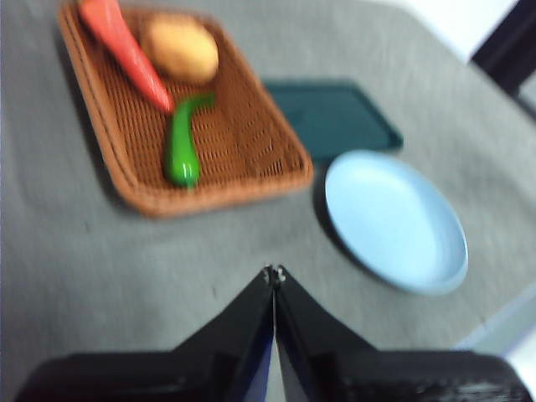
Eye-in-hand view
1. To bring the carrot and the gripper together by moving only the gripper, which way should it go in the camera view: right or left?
left
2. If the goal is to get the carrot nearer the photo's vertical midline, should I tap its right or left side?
left
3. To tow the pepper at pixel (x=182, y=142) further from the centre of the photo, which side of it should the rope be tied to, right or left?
left
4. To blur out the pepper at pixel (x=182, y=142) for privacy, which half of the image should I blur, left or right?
left
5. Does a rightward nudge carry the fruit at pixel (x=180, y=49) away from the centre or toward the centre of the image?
toward the centre
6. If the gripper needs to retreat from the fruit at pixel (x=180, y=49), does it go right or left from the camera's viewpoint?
right
